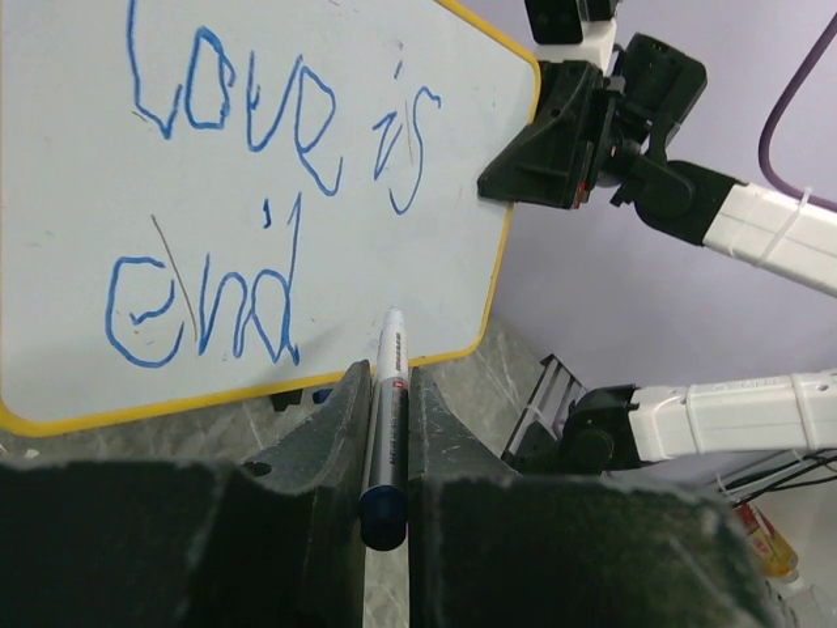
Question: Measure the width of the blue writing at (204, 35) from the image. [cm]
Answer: Roughly 1.8 centimeters.

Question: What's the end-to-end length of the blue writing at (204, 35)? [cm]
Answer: Best guess, 3.4 centimeters.

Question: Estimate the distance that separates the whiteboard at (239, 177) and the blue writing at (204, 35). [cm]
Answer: roughly 5.3 centimeters

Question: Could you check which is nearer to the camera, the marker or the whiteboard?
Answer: Looks like the marker.

